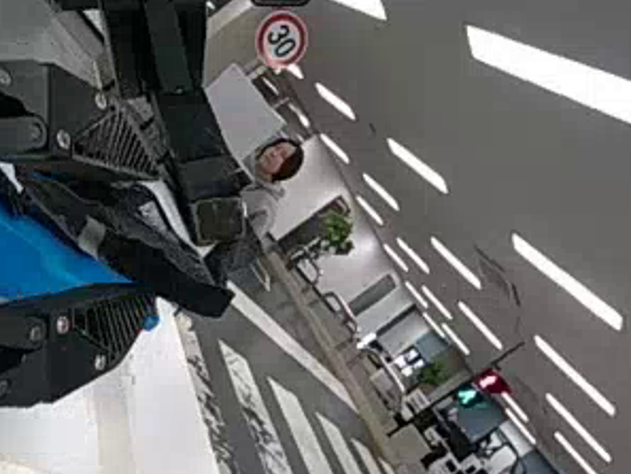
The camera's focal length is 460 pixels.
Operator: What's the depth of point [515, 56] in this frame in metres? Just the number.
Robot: 2.91
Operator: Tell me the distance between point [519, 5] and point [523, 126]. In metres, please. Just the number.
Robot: 0.98
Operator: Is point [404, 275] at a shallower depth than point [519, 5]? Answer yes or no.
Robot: No.
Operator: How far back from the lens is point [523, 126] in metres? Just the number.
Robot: 3.46
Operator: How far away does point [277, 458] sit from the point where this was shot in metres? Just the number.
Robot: 2.89
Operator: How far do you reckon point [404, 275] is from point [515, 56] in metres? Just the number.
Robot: 6.77
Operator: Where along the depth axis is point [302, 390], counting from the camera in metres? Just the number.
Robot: 4.56
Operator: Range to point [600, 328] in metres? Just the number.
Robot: 4.46
